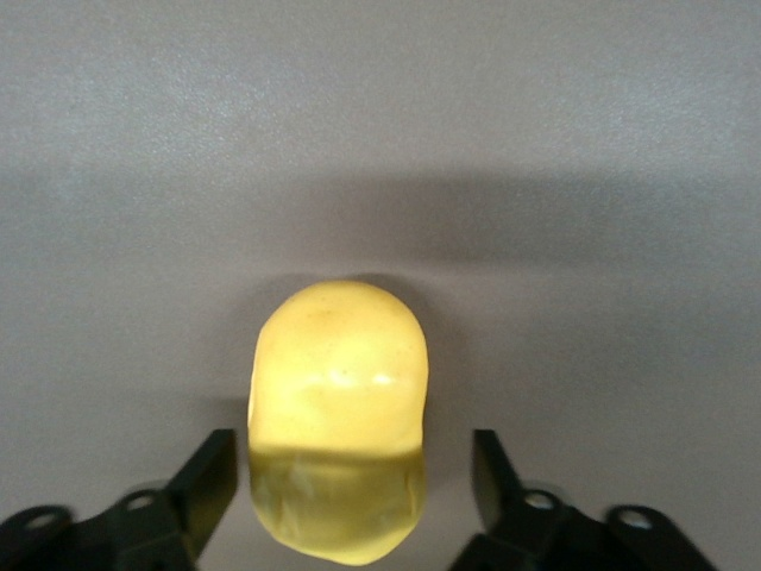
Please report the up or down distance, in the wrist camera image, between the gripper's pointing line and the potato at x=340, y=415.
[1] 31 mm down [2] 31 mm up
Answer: 2
